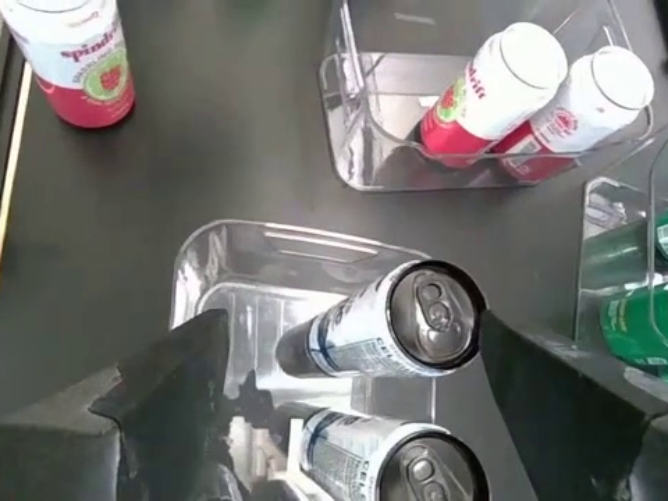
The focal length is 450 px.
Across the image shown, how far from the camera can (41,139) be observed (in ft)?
1.11

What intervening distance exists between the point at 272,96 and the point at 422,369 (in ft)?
0.96

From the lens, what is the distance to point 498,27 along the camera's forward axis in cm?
49.9

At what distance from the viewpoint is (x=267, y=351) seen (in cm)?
34.5

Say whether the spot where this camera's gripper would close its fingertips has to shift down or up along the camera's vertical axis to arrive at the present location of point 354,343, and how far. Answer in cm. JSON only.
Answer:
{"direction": "down", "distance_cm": 3.2}

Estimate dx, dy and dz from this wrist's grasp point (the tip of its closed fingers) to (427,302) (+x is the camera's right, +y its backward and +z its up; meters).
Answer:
(0.039, -0.108, -0.006)

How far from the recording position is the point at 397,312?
0.21 meters

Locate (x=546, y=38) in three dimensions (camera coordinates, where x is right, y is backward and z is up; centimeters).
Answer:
(15.4, -33.4, 15.5)

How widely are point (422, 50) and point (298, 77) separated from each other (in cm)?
14.1

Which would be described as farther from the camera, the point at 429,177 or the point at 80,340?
the point at 429,177

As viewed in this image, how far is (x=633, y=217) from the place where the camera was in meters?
0.49

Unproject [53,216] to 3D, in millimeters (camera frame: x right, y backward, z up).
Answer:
(-211, -328, 26)

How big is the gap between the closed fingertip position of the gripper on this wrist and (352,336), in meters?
0.14

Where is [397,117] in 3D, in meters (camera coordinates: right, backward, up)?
(0.061, -0.440, 0.128)

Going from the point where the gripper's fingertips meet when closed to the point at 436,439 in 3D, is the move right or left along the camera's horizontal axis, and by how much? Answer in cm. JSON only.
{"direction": "right", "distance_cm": 4.0}

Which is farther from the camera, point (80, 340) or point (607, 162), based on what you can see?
point (607, 162)

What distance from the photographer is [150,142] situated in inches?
14.32

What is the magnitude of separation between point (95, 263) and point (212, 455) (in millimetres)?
164

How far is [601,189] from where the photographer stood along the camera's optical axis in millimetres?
485

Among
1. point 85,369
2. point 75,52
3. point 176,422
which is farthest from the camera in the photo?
point 85,369

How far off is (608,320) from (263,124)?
361 millimetres

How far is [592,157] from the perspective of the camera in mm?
495

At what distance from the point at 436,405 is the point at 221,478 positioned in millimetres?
175

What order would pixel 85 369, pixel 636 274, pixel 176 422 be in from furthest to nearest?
pixel 636 274, pixel 85 369, pixel 176 422

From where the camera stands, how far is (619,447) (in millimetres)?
65

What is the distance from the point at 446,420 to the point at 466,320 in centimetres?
18.3

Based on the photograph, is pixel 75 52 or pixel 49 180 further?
pixel 49 180
